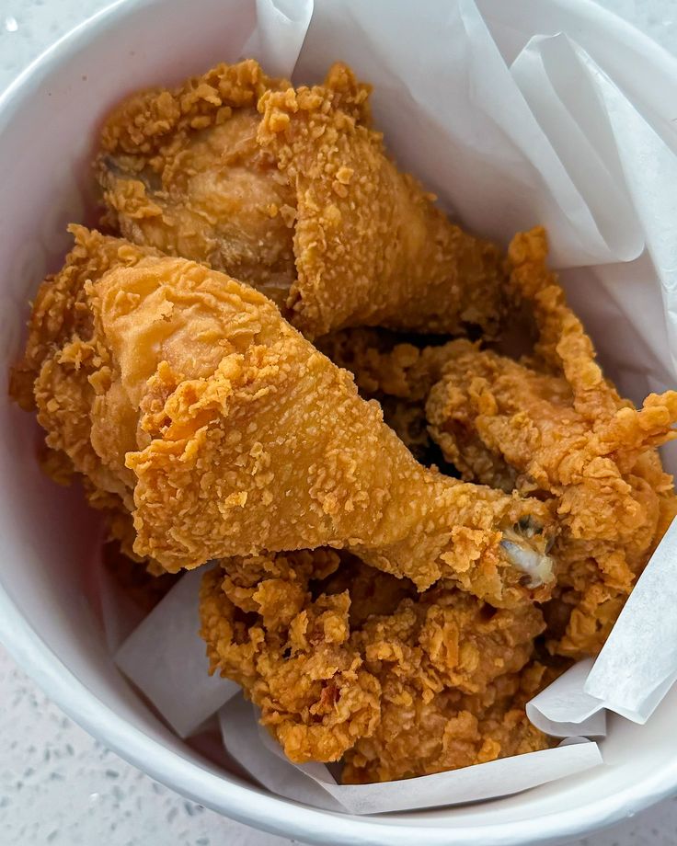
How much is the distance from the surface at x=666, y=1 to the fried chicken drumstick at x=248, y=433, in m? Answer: 0.194 m
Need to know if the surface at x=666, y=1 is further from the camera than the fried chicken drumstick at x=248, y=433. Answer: yes
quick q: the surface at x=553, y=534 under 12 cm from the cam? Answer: no
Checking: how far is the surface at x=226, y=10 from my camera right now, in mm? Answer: 301 mm
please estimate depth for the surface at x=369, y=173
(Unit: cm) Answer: 30.7 cm
